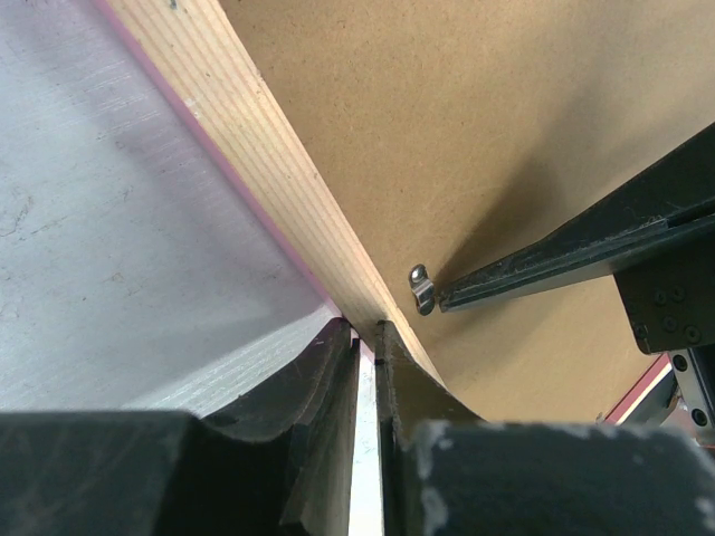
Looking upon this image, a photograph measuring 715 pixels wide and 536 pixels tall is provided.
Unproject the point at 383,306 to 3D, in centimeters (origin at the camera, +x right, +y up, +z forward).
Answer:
(0.8, -1.1, 14.4)

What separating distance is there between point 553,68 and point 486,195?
46 mm

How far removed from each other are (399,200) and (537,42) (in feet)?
0.215

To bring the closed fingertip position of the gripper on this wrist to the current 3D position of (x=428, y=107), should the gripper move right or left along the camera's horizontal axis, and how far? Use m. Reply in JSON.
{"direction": "right", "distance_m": 0.018}

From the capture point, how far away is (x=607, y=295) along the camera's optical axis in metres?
0.275

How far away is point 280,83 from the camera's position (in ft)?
0.360

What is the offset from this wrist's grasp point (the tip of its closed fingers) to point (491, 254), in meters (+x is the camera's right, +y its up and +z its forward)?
(0.050, 0.024, 0.035)

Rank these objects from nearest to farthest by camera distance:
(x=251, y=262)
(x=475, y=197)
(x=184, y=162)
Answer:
(x=184, y=162), (x=251, y=262), (x=475, y=197)

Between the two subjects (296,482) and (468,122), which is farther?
(468,122)

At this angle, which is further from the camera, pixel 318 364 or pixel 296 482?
pixel 318 364

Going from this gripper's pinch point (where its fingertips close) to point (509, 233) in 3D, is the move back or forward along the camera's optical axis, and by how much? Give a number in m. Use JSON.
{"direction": "forward", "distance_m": 0.036}

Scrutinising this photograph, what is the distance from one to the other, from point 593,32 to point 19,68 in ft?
0.534

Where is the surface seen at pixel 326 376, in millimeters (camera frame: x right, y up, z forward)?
(-6, -22, 96)

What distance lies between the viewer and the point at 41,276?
10.4 centimetres

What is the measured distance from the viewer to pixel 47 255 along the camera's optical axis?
103mm

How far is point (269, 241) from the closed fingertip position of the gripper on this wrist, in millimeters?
40

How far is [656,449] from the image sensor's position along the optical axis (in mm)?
31

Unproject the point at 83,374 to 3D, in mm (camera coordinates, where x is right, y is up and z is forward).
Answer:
(-67, -26, 120)

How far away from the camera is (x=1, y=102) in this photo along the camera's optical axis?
0.087 meters

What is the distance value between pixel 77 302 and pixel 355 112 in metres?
0.080

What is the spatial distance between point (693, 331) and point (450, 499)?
0.556 ft

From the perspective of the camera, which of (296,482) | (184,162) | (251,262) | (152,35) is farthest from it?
(251,262)

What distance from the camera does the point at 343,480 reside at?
119mm

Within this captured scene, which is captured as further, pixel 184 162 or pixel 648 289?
pixel 648 289

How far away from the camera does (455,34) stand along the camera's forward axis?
12.9 centimetres

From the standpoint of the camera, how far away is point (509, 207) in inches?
6.97

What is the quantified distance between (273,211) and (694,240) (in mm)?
137
